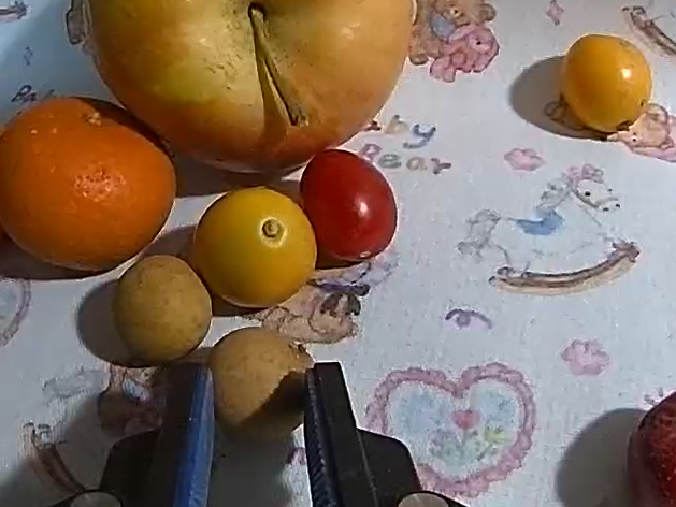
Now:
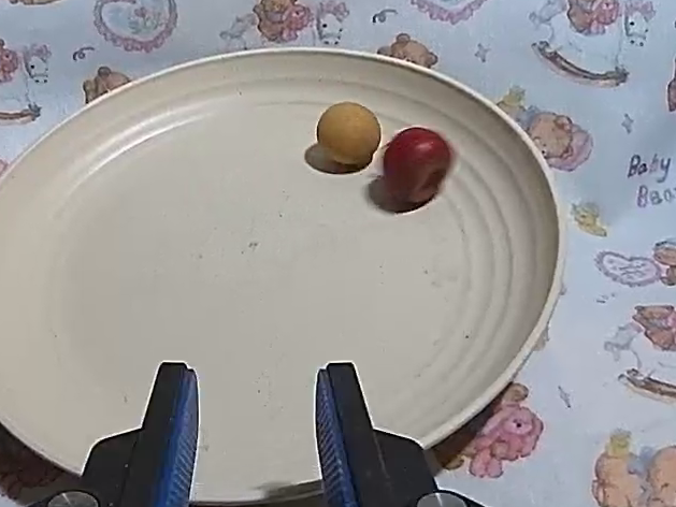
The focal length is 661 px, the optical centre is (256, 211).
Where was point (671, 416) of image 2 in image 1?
out of view
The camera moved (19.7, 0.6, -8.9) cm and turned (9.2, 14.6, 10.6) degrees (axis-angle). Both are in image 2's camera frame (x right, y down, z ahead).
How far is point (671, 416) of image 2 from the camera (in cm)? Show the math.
Same point in image 1: out of view, so can't triangulate
Depth by eye ≈ 16.3 cm
